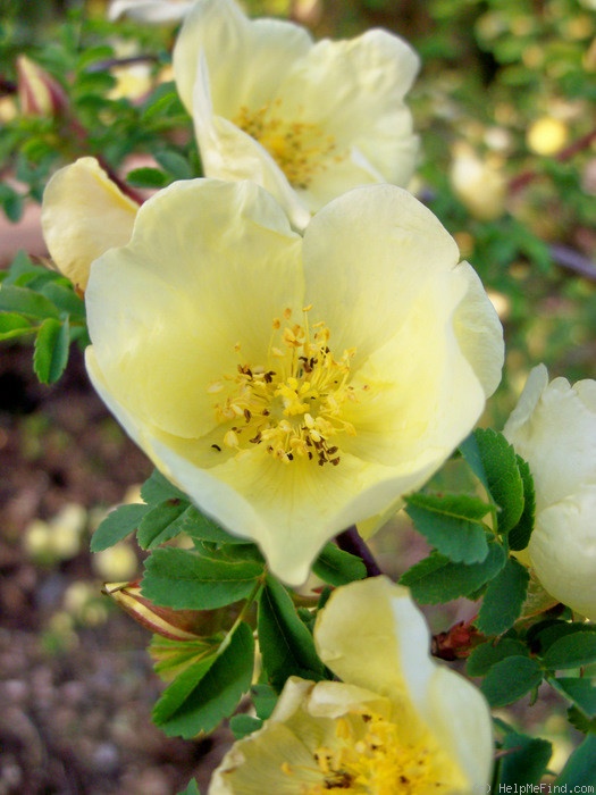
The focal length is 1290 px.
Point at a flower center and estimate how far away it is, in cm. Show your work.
Position in the image: (379, 762)
Endpoints: (286, 764), (459, 771)
Span in the image = √((459 − 286)² + (771 − 764)²) = 173 px
Actual span ≈ 2.1 cm
Distance from the camera = focal length × actual span / span in the image = 1290 × 2.1 / 173 = 15.7 cm
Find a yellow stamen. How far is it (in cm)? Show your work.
Position in the image: (290, 398)
Endpoints: (238, 452), (351, 349)
Span in the image = √((351 − 238)² + (452 − 349)²) = 153 px
Actual span ≈ 2.2 cm
Distance from the camera = focal length × actual span / span in the image = 1290 × 2.2 / 153 = 18.5 cm
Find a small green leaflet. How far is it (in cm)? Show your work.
Position in the image: (196, 579)
Endpoints: (143, 578), (255, 580)
Span in the image = √((255 − 143)² + (580 − 578)²) = 112 px
Actual span ≈ 1.4 cm
Distance from the camera = focal length × actual span / span in the image = 1290 × 1.4 / 112 = 16.1 cm
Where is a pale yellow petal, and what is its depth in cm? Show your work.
Position in the image: (240, 153)
Endpoints: (194, 86), (305, 225)
Span in the image = √((305 − 194)² + (225 − 86)²) = 178 px
Actual span ≈ 2.6 cm
Distance from the camera = focal length × actual span / span in the image = 1290 × 2.6 / 178 = 18.8 cm
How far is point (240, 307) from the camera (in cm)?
18.4
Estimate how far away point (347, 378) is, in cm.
19.0
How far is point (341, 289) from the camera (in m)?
0.182
